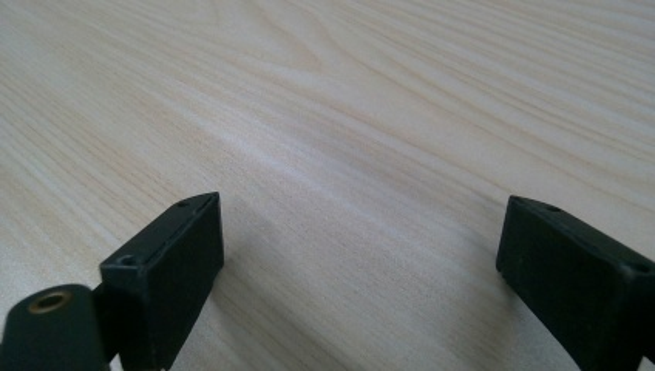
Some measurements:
Would point x=217, y=345 be farther from the viewpoint than point x=166, y=110?
[1] Yes
[2] No
Answer: 2
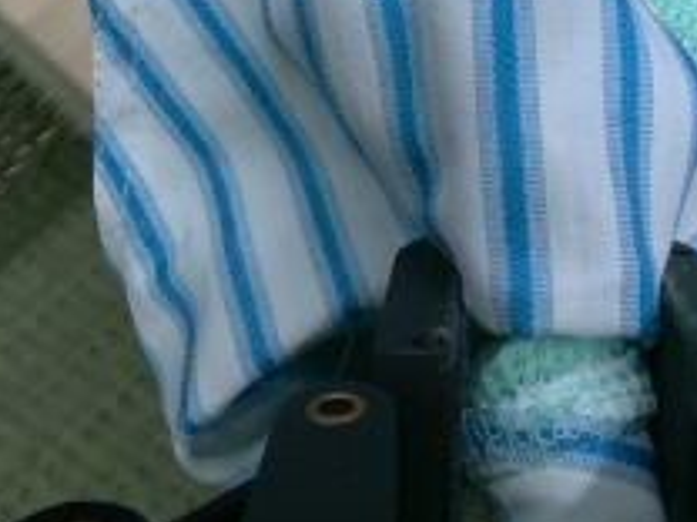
Would point x=149, y=443 be farther from the viewpoint than point x=531, y=135?
[1] No
[2] Yes
Answer: 2
